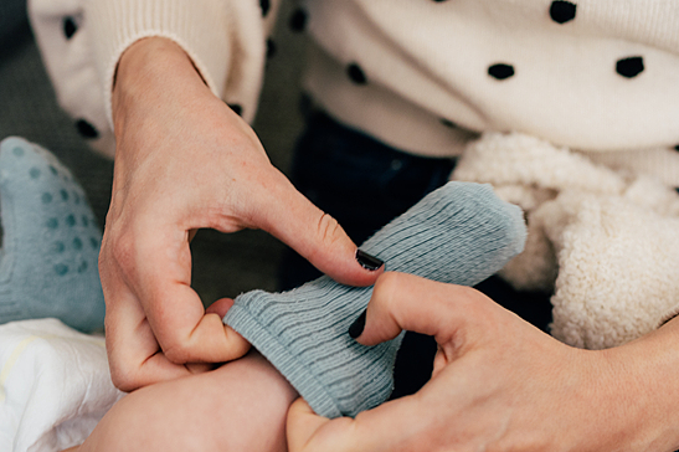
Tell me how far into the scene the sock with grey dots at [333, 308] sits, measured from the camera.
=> 34.4 cm
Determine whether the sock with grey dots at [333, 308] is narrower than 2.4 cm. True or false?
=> false
